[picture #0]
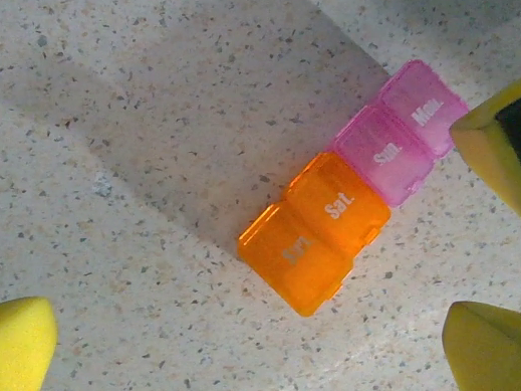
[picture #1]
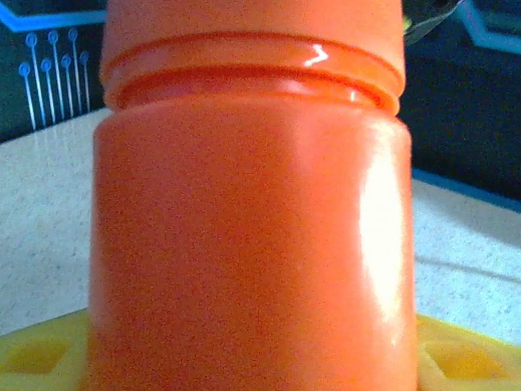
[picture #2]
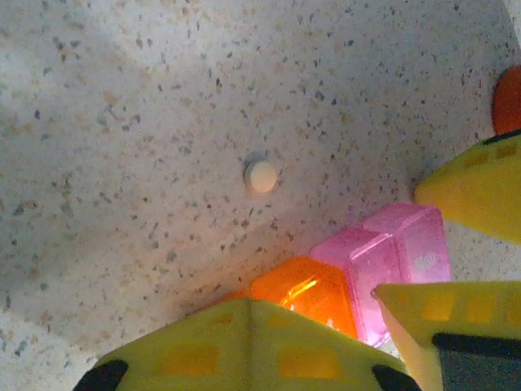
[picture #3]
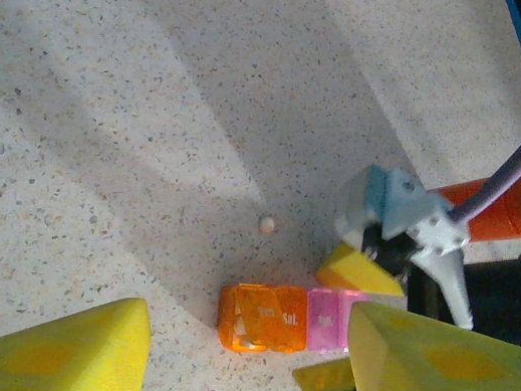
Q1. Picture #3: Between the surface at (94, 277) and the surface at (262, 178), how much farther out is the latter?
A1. about 7.4 cm

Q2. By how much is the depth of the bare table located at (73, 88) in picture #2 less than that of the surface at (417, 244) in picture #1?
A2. 36.0 cm

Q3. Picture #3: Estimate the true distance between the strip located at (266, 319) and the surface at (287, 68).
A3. about 20.3 cm

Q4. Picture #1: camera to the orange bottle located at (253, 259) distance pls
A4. about 4.8 cm

